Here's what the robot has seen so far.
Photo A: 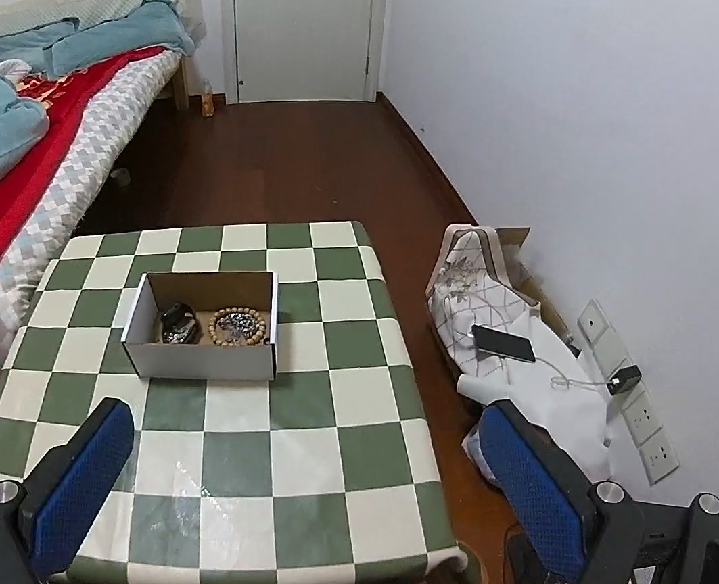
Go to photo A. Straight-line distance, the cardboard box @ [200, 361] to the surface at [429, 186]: 1525 mm.
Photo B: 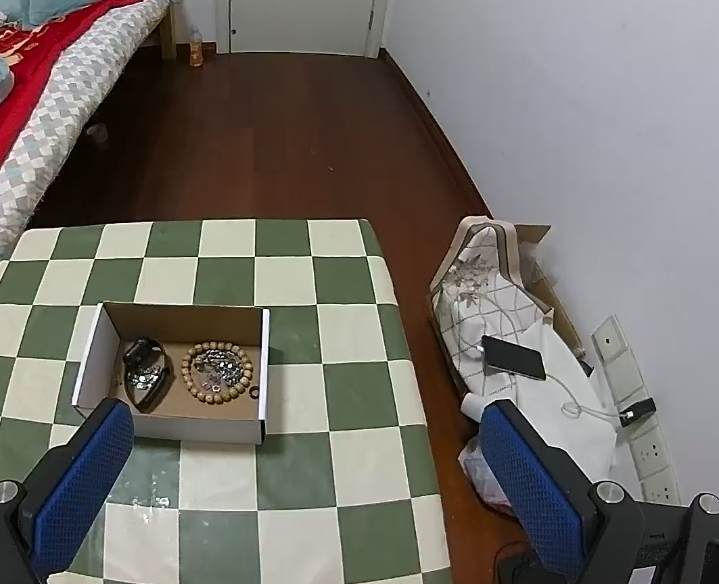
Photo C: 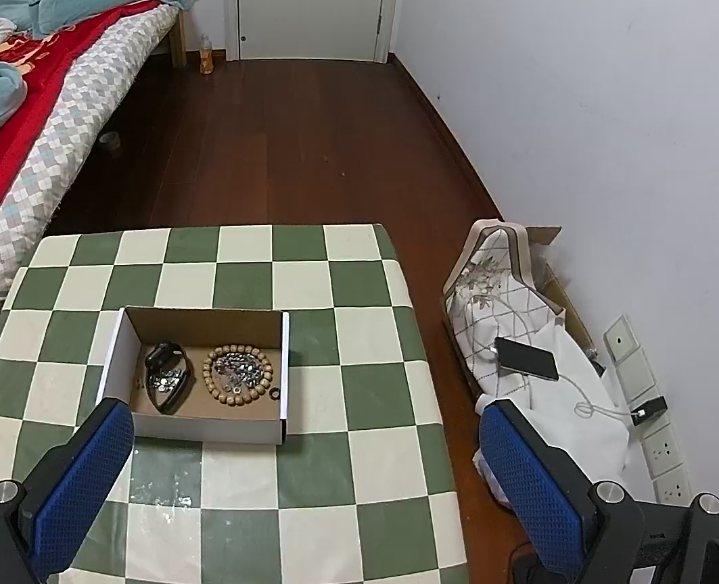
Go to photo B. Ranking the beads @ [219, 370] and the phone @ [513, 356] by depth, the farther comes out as the phone.
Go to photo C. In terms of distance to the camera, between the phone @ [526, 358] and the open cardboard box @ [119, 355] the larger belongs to the phone.
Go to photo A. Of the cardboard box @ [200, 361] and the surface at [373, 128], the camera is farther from the surface at [373, 128].
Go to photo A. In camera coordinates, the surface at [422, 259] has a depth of 1425 mm.
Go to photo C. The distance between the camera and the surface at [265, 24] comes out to 1926 mm.
